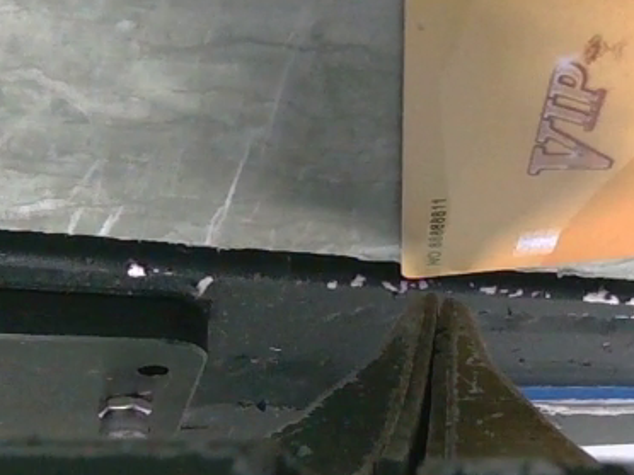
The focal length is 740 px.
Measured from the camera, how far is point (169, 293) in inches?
6.15

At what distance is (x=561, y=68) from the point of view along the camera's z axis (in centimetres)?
10.4

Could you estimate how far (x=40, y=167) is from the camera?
12.2cm

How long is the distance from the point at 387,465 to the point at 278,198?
6.9 centimetres

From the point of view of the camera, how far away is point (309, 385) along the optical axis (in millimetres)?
201

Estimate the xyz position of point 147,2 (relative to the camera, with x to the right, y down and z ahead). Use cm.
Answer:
(-2.0, -2.8, 9.4)

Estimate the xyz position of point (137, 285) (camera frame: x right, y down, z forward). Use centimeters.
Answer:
(-3.3, 0.9, 15.2)

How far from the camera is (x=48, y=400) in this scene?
0.593 feet

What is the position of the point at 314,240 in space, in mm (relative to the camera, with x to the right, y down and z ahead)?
(0, 1, 144)

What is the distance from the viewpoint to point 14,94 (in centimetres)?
10.8

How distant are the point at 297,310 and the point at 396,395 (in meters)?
0.074

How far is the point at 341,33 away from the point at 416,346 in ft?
0.154

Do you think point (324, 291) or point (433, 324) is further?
point (324, 291)

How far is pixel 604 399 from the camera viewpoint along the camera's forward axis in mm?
230

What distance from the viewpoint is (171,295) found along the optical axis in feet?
0.519

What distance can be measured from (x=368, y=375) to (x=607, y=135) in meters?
0.057

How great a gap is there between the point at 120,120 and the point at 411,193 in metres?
0.048

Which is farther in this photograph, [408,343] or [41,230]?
[41,230]

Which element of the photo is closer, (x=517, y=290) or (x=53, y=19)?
(x=53, y=19)

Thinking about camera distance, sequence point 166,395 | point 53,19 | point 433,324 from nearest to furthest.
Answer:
1. point 53,19
2. point 433,324
3. point 166,395

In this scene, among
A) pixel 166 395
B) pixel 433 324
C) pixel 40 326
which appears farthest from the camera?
pixel 166 395

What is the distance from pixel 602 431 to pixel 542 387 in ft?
0.176

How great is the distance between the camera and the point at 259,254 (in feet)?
0.494
